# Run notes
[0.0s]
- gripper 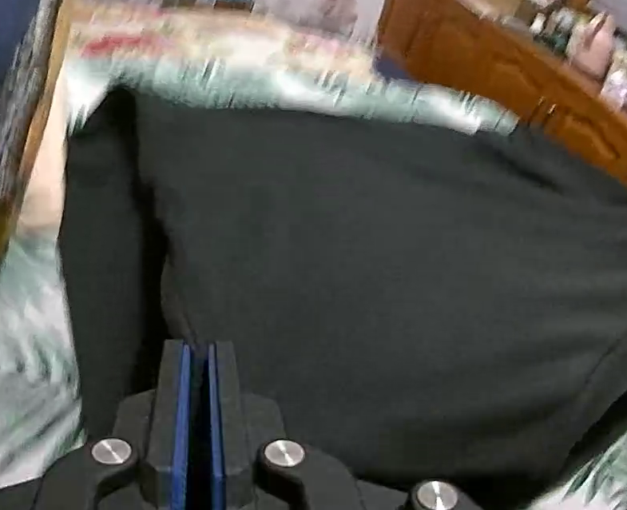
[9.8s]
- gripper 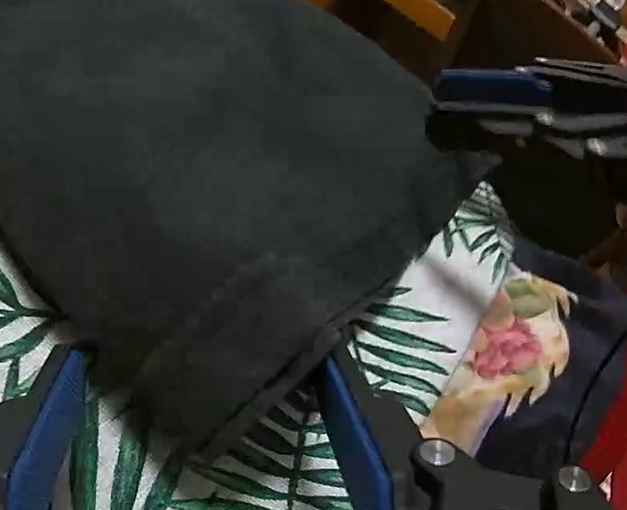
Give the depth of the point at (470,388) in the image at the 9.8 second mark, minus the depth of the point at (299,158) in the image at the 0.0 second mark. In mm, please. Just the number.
256

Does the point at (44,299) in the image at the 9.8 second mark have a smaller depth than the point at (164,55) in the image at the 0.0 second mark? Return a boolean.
True

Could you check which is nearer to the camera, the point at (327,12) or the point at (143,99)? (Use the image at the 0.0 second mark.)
point at (143,99)

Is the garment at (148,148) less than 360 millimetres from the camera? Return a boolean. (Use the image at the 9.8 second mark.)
True

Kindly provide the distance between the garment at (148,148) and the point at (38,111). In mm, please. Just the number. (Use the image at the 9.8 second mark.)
46

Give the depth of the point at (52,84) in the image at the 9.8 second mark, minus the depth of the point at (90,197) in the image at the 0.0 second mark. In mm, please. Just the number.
-100

